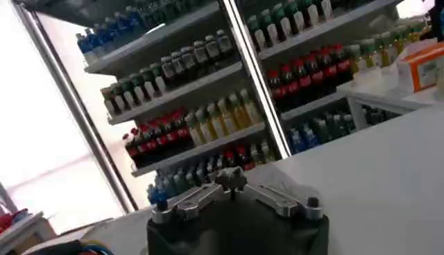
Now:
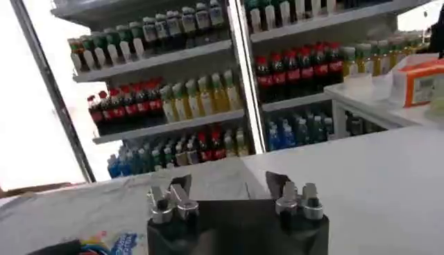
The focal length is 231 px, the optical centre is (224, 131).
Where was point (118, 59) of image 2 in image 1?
[144, 98]
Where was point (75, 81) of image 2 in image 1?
[110, 124]
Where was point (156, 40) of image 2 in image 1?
[174, 75]
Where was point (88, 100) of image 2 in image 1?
[123, 138]
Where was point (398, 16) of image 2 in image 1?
[397, 5]
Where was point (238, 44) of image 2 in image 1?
[249, 64]
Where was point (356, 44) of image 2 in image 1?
[359, 41]
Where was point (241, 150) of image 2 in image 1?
[268, 160]
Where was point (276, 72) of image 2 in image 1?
[288, 82]
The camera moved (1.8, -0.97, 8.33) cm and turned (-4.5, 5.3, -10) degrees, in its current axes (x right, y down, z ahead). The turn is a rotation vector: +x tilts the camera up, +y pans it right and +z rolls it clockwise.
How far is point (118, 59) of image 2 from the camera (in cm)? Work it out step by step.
Match in image 1: (144, 98)
Lens distortion: small
With the camera's turn undone = (144, 98) rotated by (4.5, -5.3, 10) degrees = (127, 62)
Disparity in x = 127 − 118 = 9 px, too small to triangulate
Estimated depth ≈ 124.0 cm
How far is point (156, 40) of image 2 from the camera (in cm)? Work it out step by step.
Match in image 1: (174, 75)
Lens distortion: small
With the camera's turn undone = (174, 75) rotated by (4.5, -5.3, 10) degrees = (162, 44)
Disparity in x = 162 − 156 = 6 px, too small to triangulate
Estimated depth ≈ 120.7 cm
